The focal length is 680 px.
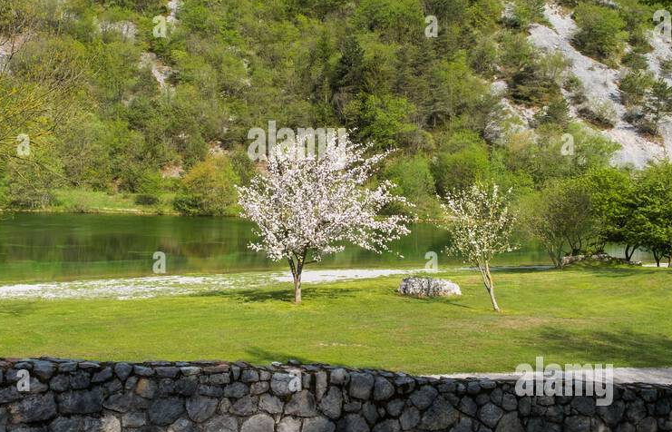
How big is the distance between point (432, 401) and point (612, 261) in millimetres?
37481

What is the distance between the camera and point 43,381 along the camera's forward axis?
8.88 metres

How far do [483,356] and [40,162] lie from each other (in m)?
14.5

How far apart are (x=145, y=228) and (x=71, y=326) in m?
47.8

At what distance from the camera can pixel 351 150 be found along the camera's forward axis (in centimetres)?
3581

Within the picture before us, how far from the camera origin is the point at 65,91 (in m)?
22.7

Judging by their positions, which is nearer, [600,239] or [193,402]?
[193,402]

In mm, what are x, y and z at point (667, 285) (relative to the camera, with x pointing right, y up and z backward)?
(14783, -3065, -31665)

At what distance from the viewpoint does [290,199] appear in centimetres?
2906

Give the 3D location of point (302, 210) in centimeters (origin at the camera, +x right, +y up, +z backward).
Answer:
(-141, 26, -2832)

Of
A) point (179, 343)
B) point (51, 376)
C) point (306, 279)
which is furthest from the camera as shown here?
point (306, 279)

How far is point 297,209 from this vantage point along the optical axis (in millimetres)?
28280

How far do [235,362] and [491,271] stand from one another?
36.7m

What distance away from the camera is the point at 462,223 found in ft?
90.4

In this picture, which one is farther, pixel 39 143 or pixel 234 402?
pixel 39 143

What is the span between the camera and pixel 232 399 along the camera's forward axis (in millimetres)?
9585

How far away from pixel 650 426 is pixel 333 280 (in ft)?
85.5

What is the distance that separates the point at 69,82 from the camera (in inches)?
876

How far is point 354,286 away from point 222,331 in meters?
14.6

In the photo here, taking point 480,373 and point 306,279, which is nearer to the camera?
point 480,373

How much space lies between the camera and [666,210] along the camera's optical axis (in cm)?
4298

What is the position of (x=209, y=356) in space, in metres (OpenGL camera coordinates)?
(-2.88, -3.17, -15.54)

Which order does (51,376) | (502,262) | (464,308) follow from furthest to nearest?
(502,262) → (464,308) → (51,376)
